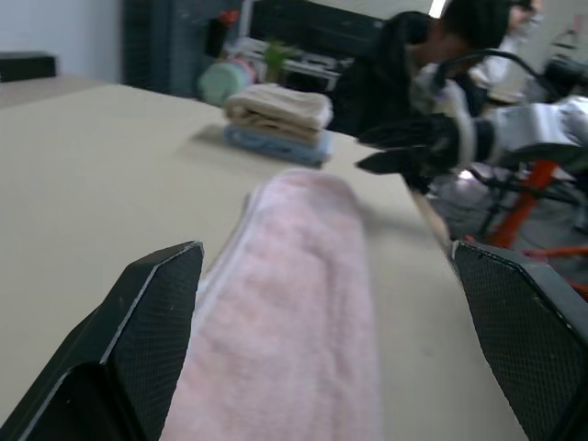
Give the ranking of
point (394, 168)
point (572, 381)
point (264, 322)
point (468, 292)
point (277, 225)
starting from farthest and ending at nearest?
point (394, 168) → point (277, 225) → point (264, 322) → point (468, 292) → point (572, 381)

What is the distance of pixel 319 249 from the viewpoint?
32.9cm

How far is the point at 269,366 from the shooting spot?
0.199m

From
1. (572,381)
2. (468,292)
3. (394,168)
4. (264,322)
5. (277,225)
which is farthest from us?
(394,168)

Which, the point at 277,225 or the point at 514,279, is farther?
the point at 277,225

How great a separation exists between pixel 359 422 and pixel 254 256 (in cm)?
14.0

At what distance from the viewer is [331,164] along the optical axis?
583 millimetres

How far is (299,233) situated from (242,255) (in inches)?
2.87

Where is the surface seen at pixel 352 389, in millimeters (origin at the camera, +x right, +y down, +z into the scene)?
(33, 94, 206)

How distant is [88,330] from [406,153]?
0.409 m

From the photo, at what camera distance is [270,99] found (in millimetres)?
557

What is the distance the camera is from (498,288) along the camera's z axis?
8.0cm

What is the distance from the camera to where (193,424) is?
0.534 ft

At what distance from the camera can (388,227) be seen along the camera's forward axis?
415mm

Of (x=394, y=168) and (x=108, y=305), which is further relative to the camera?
(x=394, y=168)

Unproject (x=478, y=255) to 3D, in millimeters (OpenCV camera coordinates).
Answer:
(45, 8, 90)

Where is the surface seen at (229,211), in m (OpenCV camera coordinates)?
(-0.066, -0.012, 0.368)

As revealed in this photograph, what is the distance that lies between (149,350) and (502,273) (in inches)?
2.93

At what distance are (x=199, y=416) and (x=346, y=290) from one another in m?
0.152

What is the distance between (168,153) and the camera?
0.481 metres

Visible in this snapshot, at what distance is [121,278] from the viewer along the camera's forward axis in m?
0.072

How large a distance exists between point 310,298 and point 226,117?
37.6cm

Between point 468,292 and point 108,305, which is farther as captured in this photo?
point 468,292
